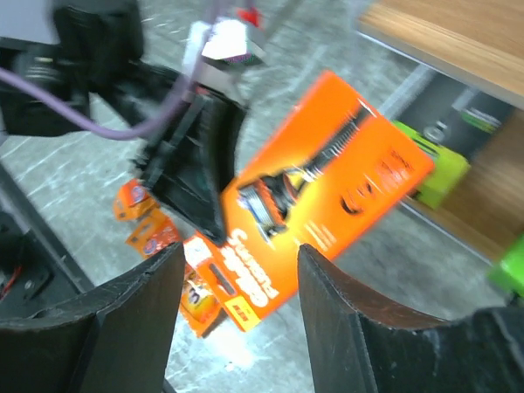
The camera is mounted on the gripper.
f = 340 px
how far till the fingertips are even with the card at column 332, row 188 3.5 inches
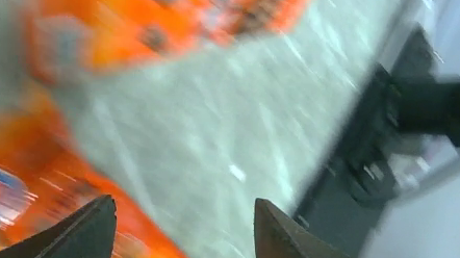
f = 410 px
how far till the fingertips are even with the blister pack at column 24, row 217 0.7 inches
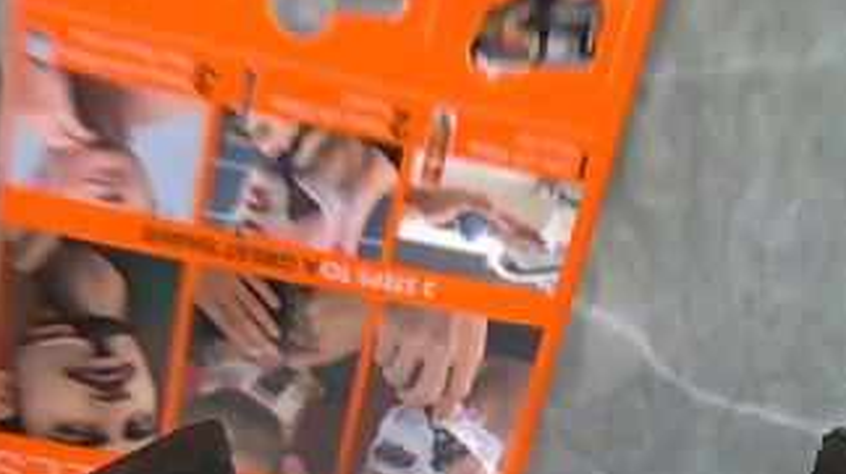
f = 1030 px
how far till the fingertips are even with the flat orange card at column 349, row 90 2.1 inches
